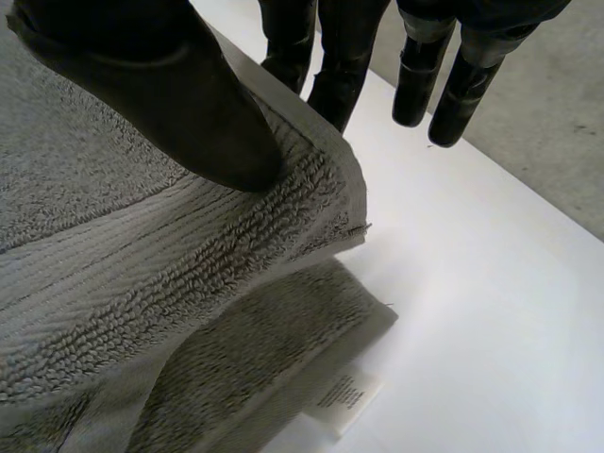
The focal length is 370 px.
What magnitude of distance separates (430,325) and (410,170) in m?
0.231

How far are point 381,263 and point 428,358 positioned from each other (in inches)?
3.73

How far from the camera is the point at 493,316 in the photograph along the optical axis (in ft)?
1.154

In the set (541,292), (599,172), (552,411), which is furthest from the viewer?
(599,172)

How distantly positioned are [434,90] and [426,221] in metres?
0.324

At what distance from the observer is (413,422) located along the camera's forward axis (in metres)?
0.259

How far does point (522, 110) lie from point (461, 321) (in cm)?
40.3

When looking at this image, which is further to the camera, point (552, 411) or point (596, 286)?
point (596, 286)

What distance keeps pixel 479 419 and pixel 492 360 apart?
0.057 m

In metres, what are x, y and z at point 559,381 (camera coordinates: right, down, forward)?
(0.231, 0.140, 0.326)

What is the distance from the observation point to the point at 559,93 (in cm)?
53.4

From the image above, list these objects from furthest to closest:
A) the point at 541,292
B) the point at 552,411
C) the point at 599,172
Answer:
the point at 599,172
the point at 541,292
the point at 552,411

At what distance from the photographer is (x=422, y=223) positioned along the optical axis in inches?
16.55

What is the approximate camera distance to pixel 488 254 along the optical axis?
0.423m

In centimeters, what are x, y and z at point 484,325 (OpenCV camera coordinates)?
(17.1, 9.4, 34.0)

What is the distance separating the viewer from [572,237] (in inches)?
20.94

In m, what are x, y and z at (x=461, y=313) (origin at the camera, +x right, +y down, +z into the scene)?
(0.151, 0.084, 0.343)

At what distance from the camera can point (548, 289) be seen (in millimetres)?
416

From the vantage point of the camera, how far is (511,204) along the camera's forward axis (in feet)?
1.736

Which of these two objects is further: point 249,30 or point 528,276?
point 249,30

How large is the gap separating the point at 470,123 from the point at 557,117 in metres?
0.121

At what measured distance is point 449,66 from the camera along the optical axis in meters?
0.609

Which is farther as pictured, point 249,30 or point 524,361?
point 249,30
